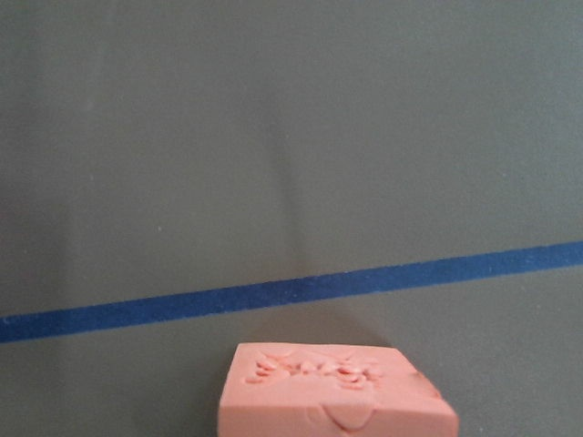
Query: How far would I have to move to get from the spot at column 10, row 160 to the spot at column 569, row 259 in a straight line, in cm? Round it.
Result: about 22 cm
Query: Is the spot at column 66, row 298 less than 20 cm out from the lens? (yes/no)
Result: yes
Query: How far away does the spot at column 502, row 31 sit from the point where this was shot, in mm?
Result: about 172 mm
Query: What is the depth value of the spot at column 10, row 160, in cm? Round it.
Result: about 16 cm
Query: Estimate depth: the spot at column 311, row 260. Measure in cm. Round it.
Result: about 17 cm
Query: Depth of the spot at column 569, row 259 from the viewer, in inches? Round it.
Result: about 7 in
